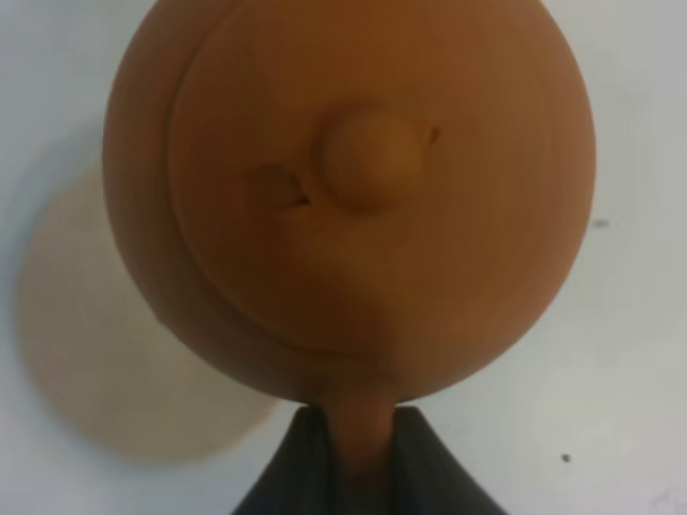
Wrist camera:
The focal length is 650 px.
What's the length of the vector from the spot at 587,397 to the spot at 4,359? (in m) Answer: 0.220 metres
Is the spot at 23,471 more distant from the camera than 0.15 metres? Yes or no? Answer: Yes
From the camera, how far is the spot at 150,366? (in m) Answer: 0.248 metres
